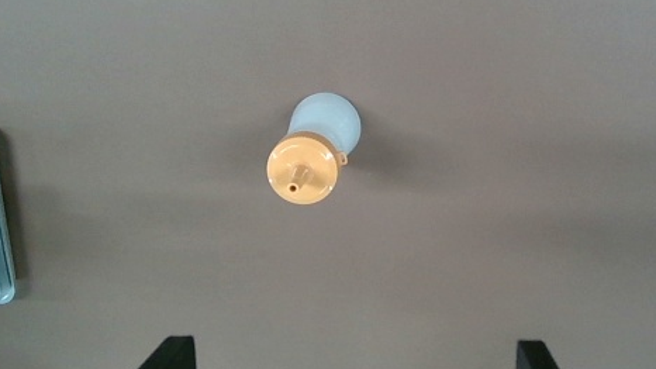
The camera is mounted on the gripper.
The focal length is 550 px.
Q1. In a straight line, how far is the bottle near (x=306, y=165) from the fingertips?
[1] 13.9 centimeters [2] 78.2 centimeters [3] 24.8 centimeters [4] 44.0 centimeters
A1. 3

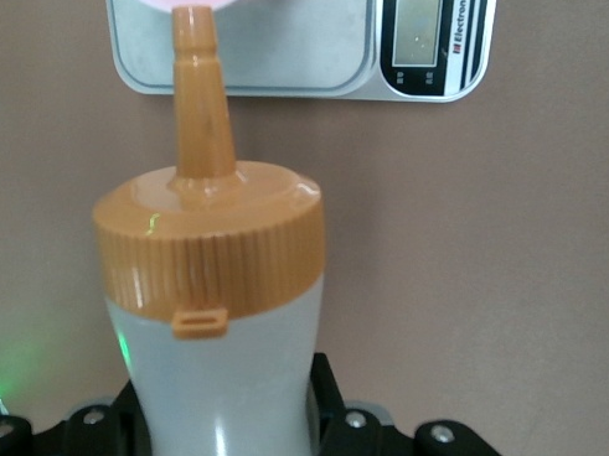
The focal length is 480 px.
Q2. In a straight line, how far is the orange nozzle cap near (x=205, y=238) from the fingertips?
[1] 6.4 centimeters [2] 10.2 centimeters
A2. 2

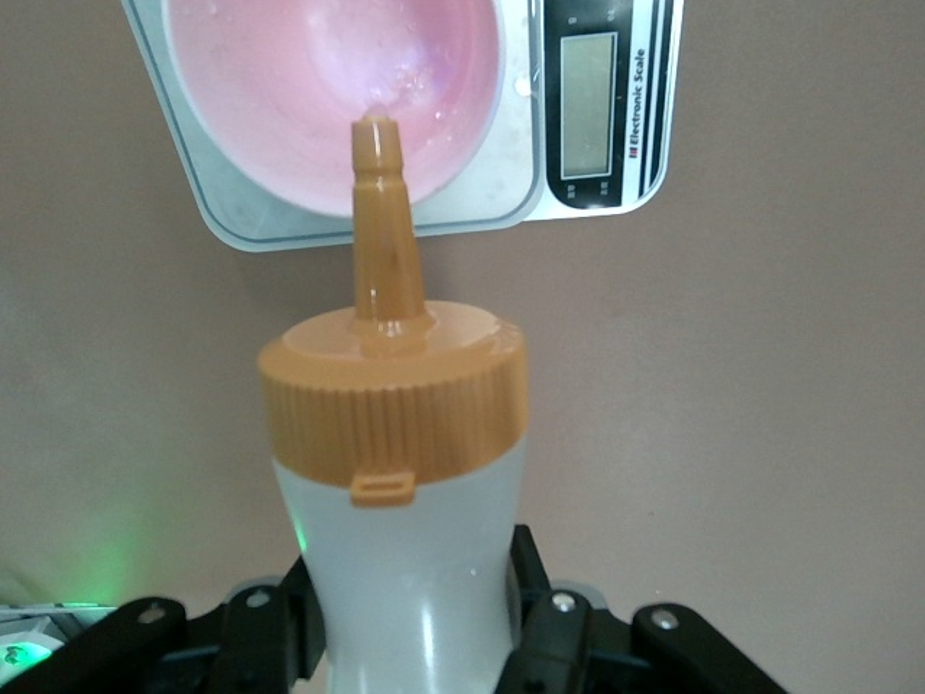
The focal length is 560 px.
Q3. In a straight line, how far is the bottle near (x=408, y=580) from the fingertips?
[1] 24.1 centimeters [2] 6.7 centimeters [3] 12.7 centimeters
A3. 2

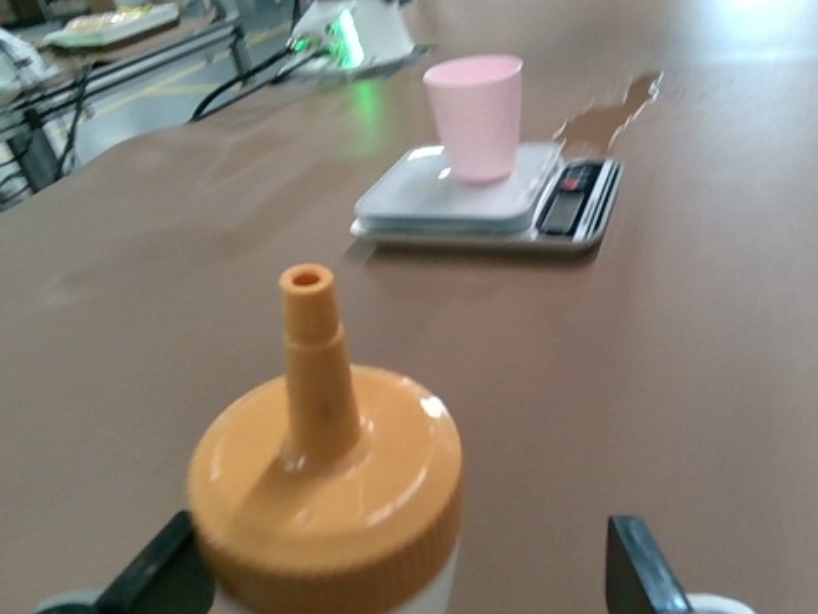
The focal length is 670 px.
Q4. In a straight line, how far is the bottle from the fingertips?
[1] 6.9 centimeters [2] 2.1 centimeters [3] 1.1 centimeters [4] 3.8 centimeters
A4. 1

